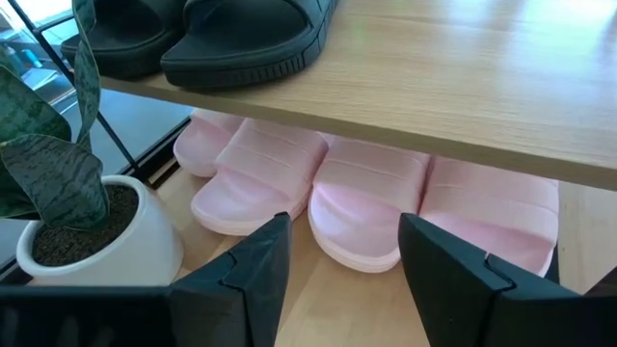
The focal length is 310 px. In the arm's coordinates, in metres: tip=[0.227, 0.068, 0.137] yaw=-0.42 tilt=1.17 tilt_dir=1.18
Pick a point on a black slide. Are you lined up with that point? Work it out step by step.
Black slide: pixel (254, 40)
Going straight down, the gripper lands at: (340, 249)
Gap right in the image ≈ -0.046 m
Gap up in the image ≈ 0.142 m
Image right, in the arm's axes = (cos(yaw), sin(yaw)) = (cos(-0.42), sin(-0.42)) = (0.913, -0.408)
Image up, in the arm's axes = (-sin(yaw), cos(yaw)) = (0.408, 0.913)
Move = gap right · image right + gap up · image up = -0.046 · (0.913, -0.408) + 0.142 · (0.408, 0.913) = (0.016, 0.148) m
Target = tip + move = (0.227, 0.068) + (0.016, 0.148) = (0.243, 0.216) m
Distance to move = √(0.016² + 0.148²) = 0.149 m
Lined up (within 0.02 m)? 0.149 ≥ 0.02, so no
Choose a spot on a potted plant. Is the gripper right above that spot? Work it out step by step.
Potted plant: pixel (99, 240)
Going straight down, the gripper lands at: (340, 249)
Gap right in the image ≈ -0.176 m
Gap up in the image ≈ 0.069 m
Image right, in the arm's axes = (cos(yaw), sin(yaw)) = (cos(-0.42), sin(-0.42)) = (0.913, -0.408)
Image up, in the arm's axes = (-sin(yaw), cos(yaw)) = (0.408, 0.913)
Move = gap right · image right + gap up · image up = -0.176 · (0.913, -0.408) + 0.069 · (0.408, 0.913) = (-0.133, 0.135) m
Target = tip + move = (0.227, 0.068) + (-0.133, 0.135) = (0.094, 0.203) m
Distance to move = √((-0.133)² + 0.135²) = 0.190 m
Lined up (within 0.02 m)? 0.190 ≥ 0.02, so no
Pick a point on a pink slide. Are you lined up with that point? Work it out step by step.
Pink slide: pixel (494, 205)
Going straight down, the gripper lands at: (340, 249)
Gap right in the image ≈ 0.119 m
Gap up in the image ≈ 0.089 m
Image right, in the arm's axes = (cos(yaw), sin(yaw)) = (cos(-0.42), sin(-0.42)) = (0.913, -0.408)
Image up, in the arm's axes = (-sin(yaw), cos(yaw)) = (0.408, 0.913)
Move = gap right · image right + gap up · image up = 0.119 · (0.913, -0.408) + 0.089 · (0.408, 0.913) = (0.145, 0.033) m
Target = tip + move = (0.227, 0.068) + (0.145, 0.033) = (0.372, 0.101) m
Distance to move = √(0.145² + 0.033²) = 0.149 m
Lined up (within 0.02 m)? 0.149 ≥ 0.02, so no
